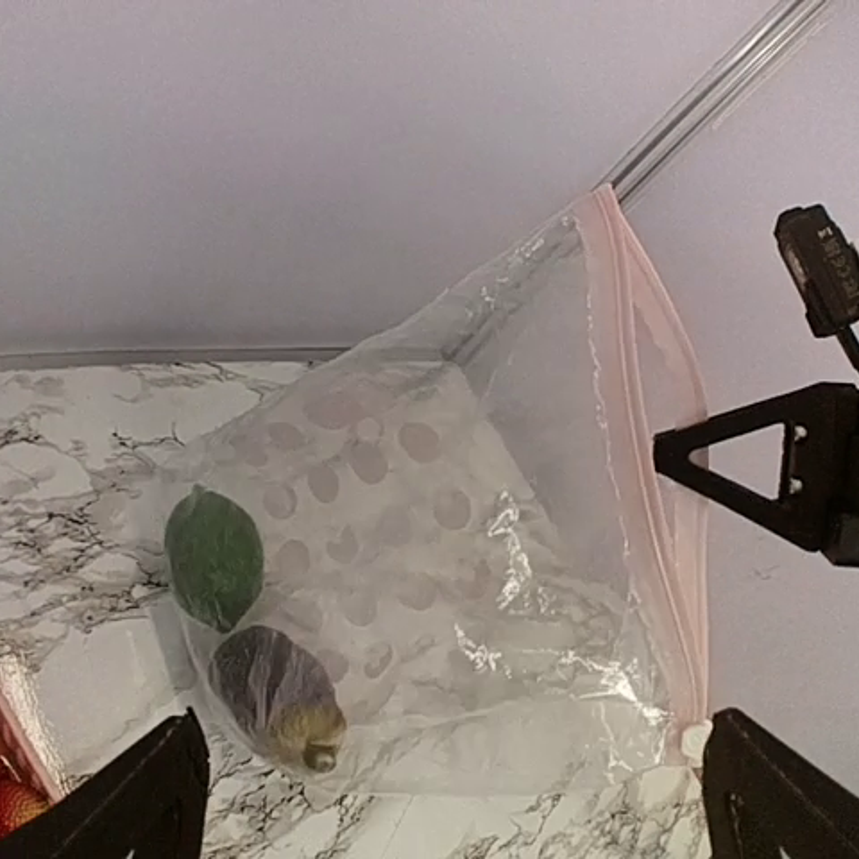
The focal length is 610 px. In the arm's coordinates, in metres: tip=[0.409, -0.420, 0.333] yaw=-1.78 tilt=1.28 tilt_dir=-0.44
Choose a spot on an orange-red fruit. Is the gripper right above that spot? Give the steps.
Orange-red fruit: at (13, 804)
Going straight down, the gripper lands at: (137, 833)
Gap right in the image ≈ -0.075 m
Gap up in the image ≈ -0.008 m (measured in the arm's xy plane; from this camera angle, the point appears above the landing spot)
Image right, in the arm's axes = (cos(yaw), sin(yaw)) = (cos(-1.78), sin(-1.78)) = (-0.208, -0.978)
Image up, in the arm's axes = (-sin(yaw), cos(yaw)) = (0.978, -0.208)
Move = gap right · image right + gap up · image up = -0.075 · (-0.208, -0.978) + (-0.008) · (0.978, -0.208) = (0.008, 0.075) m
New position = tip + move = (0.409, -0.420) + (0.008, 0.075) = (0.417, -0.345) m
Distance to move = √(0.008² + 0.075²) = 0.075 m
Lined up (within 0.02 m)? 0.075 ≥ 0.02, so no
